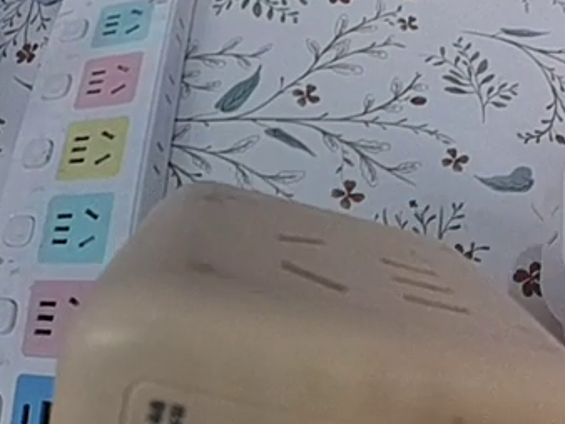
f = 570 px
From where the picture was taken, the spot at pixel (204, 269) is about 5.7 cm away.
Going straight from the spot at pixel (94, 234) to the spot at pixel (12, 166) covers 6.8 cm.
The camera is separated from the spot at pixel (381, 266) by 7.8 cm.
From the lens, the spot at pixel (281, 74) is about 30.0 cm away.
